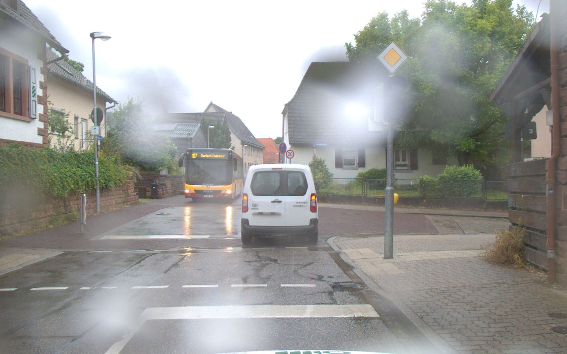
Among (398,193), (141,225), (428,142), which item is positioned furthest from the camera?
(428,142)

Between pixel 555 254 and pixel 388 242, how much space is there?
522 centimetres

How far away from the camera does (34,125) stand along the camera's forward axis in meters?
17.3

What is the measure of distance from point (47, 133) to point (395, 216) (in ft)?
44.5

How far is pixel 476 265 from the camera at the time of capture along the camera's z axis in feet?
24.9

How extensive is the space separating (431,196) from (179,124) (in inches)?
1429

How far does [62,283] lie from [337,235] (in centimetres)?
848

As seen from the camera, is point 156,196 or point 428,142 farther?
point 428,142

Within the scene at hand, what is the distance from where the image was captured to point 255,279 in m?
10.3

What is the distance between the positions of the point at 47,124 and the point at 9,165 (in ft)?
22.5

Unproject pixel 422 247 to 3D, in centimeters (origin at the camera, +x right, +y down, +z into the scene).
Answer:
(274, 144, 971)

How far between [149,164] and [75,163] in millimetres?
18533

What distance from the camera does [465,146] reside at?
85.5 feet

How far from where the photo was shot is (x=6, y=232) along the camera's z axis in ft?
37.7

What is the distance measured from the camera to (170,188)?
32235 millimetres

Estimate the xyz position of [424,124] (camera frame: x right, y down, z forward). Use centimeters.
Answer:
(862, -301, 3018)

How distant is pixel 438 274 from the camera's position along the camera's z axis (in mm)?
7102

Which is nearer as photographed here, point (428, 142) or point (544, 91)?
point (544, 91)

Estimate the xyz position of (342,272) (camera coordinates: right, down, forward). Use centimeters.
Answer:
(89, 152, 773)

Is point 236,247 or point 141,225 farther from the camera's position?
point 141,225

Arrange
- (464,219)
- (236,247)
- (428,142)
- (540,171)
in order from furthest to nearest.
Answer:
(428,142) → (464,219) → (236,247) → (540,171)

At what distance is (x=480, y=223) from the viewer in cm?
1625

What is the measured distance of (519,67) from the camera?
738cm
